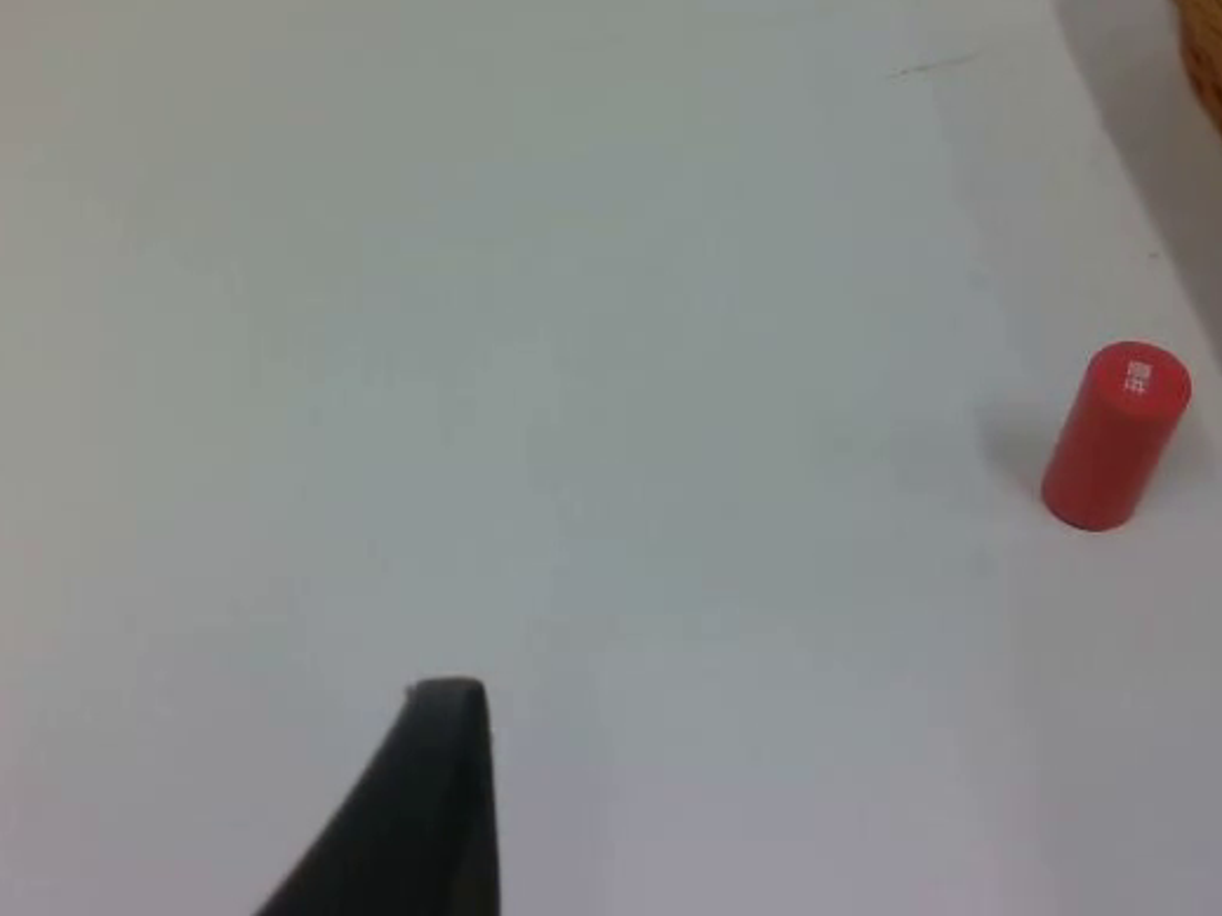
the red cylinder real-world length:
6 centimetres
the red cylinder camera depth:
43 centimetres
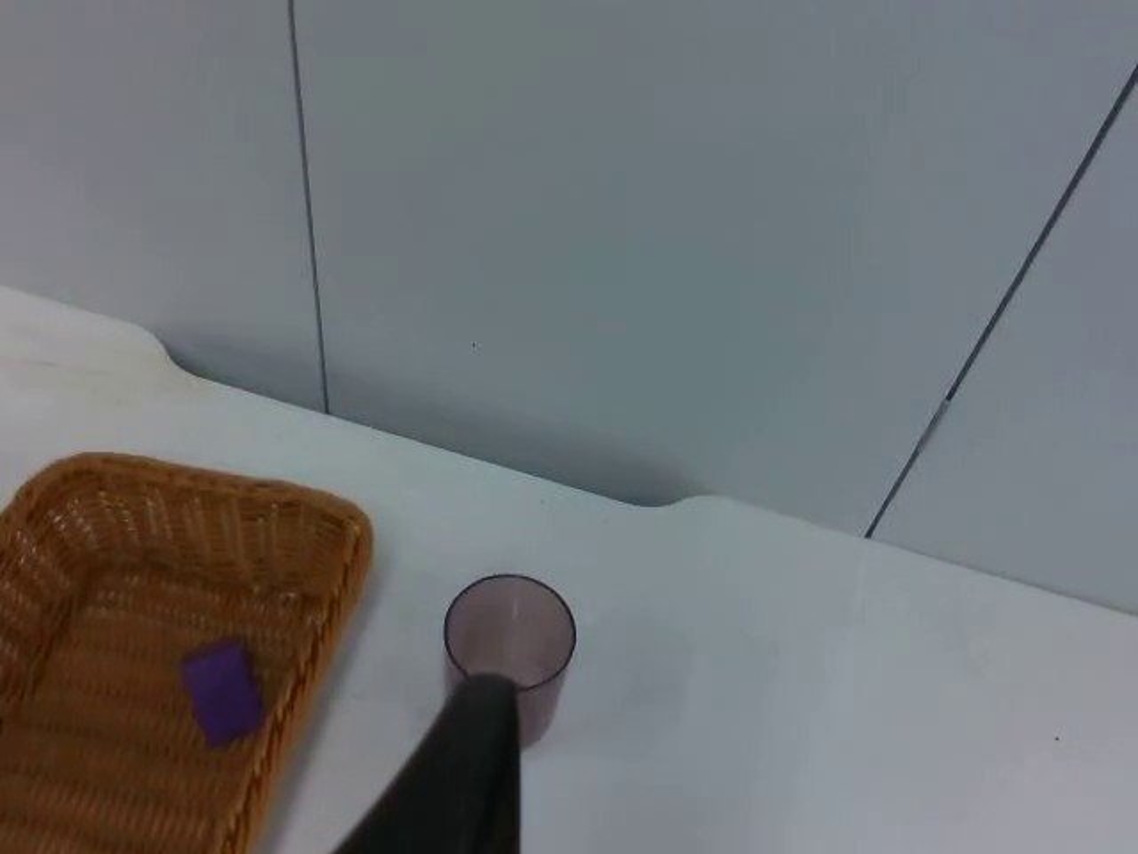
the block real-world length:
5 centimetres
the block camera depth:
60 centimetres
